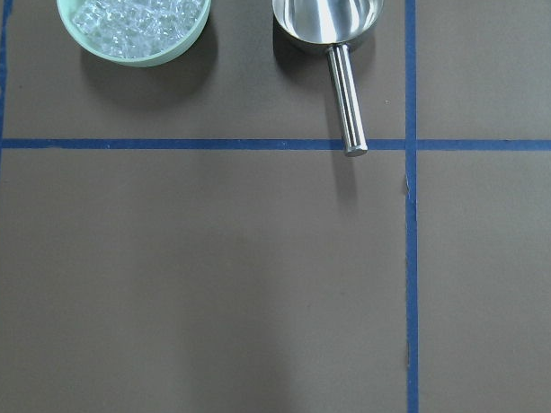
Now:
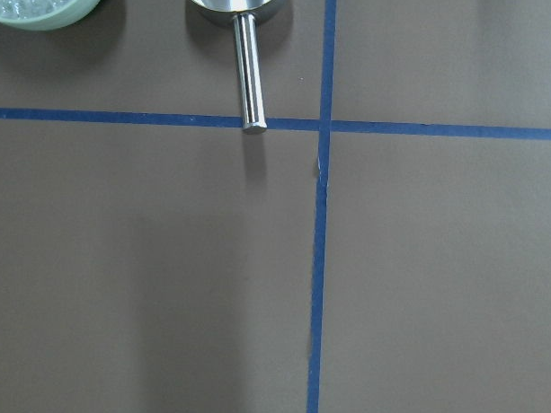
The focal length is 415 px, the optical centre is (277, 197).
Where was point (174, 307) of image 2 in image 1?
[275, 322]
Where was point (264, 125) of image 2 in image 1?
[366, 148]
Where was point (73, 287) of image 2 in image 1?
[178, 306]
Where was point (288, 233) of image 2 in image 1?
[380, 249]
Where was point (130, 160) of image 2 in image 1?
[227, 184]
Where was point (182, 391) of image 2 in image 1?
[285, 402]
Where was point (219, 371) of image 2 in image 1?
[321, 383]
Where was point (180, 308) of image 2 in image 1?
[280, 323]
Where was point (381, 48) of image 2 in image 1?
[461, 69]
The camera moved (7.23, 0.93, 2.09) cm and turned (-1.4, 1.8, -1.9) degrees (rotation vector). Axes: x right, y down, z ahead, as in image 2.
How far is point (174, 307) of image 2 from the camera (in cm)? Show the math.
Same point in image 1: (275, 322)
Lens distortion: small
With the camera's turn undone = (275, 322) rotated by (1.4, -1.8, 1.9) degrees = (258, 311)
Parallax in x = 258 − 174 = 84 px
Pixels from centre = 258 − 277 = -19 px
Depth = (focal length × move right − pixels from centre × move ahead) ÷ parallax = (415 × 7.23 − (-19) × 2.09) ÷ 84 = (3000.45 − (-39.71)) ÷ 84 = 3040.16 ÷ 84 = 36.2 cm
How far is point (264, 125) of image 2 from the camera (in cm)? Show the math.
Same point in image 1: (366, 148)
Lens distortion: small
With the camera's turn undone = (366, 148) rotated by (1.4, -1.8, 1.9) degrees = (354, 141)
Parallax in x = 354 − 264 = 90 px
Pixels from centre = 354 − 277 = 77 px
Depth = (focal length × move right − pixels from centre × move ahead) ÷ parallax = (415 × 7.23 − 77 × 2.09) ÷ 90 = (3000.45 − 160.93) ÷ 90 = 2839.52 ÷ 90 = 31.6 cm
